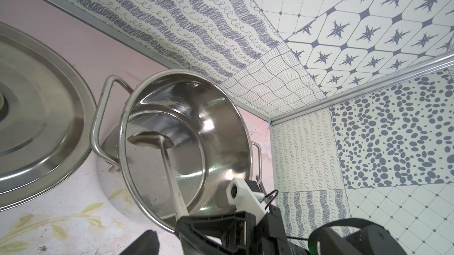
If I'm the end effector, what's the offset to the round lid at [47, 105] from my fingertips (meters)? Round it.
0.30 to the left, 0.02 up and 0.20 forward
